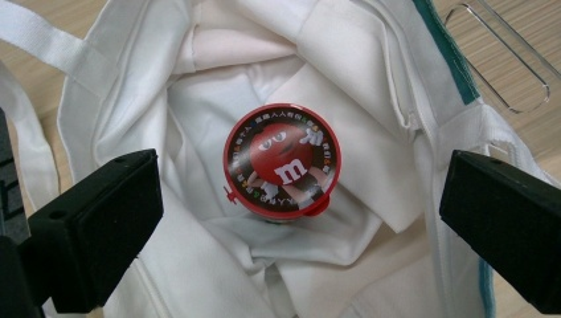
true width of the round red candy tin at [281, 149]	62 millimeters.
more distant: the round red candy tin at [281, 149] or the white bag at [177, 64]	The white bag.
